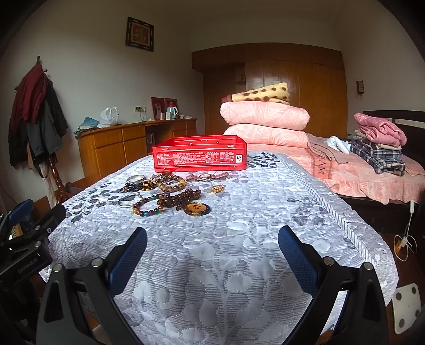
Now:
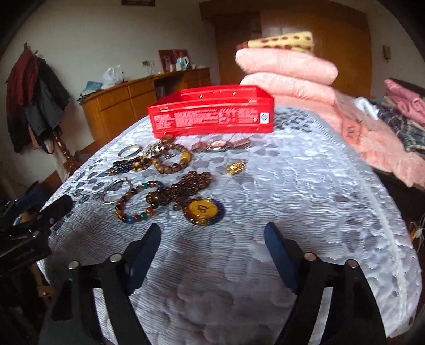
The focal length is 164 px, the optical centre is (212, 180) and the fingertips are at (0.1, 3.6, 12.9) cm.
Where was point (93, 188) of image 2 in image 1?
[108, 199]
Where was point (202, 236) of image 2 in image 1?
[196, 220]
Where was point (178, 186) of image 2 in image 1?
[179, 196]
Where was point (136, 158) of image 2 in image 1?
[145, 181]
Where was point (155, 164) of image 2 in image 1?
[160, 186]
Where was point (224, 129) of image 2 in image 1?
[209, 167]
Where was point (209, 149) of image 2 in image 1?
[198, 179]
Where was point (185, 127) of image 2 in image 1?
[180, 165]
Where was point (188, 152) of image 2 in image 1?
[184, 180]
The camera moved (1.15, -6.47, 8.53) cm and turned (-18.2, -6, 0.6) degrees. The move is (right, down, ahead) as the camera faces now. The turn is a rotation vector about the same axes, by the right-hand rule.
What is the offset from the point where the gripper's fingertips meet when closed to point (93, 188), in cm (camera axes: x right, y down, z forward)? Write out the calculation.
In image 1: (108, 199)
Lens distortion: large, but it mostly cancels out here
With the camera's turn undone = (108, 199) rotated by (18.2, 6, -0.6) degrees = (130, 148)
Shift in y = 148 - 188 = -40 px
Pixels from centre = 148 - 180 = -32 px
Depth = (focal length × move down - pixels from centre × move ahead) / shift = (164 × (-6.47) - (-32) × 8.53) / (-40) = (-1061.08 - (-272.96)) / (-40) = -788.12 / (-40) = 19.7 cm
Right of the camera ≈ -17.8 cm
Down from the camera ≈ 1.2 cm
From the fingertips = (right, down, depth) - fingertips = (-17.8, 1.2, 19.7) - (0.1, 3.6, 12.9) = (-17.9, -2.4, 6.8) cm
Between the fingers? no
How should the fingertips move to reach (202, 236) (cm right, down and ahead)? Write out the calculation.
In image 1: (196, 220)
Lens distortion: small
With the camera's turn undone = (196, 220) rotated by (18.2, 6, -0.6) degrees = (214, 167)
Shift in y = 167 - 236 = -69 px
Pixels from centre = 167 - 180 = -13 px
Depth = (focal length × move down - pixels from centre × move ahead) / shift = (164 × (-6.47) - (-13) × 8.53) / (-69) = (-1061.08 - (-110.89)) / (-69) = -950.19 / (-69) = 13.8 cm
Right of the camera ≈ -0.9 cm
Down from the camera ≈ 4.9 cm
From the fingertips = (right, down, depth) - fingertips = (-0.9, 4.9, 13.8) - (0.1, 3.6, 12.9) = (-1.0, 1.3, 0.9) cm
Between the fingers? maybe
